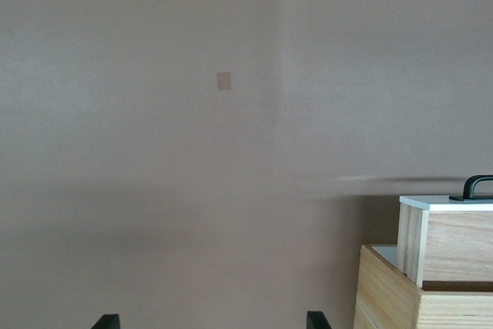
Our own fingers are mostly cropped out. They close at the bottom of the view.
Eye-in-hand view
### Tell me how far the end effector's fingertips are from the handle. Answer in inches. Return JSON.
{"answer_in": 17.2}

